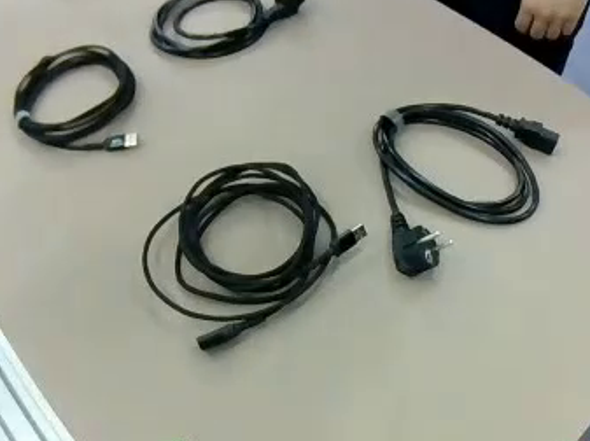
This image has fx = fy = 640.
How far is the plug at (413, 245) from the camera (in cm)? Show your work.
Real span ≈ 4.2 cm
Edges: (400, 272), (423, 227)
Apparent span = √((423 − 400)² + (272 − 227)²) = 51 px
Depth = focal length × real span / apparent span = 640 × 4.2 / 51 = 52.7 cm
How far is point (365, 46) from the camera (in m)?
0.665
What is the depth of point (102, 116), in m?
0.589
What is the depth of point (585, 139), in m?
0.605
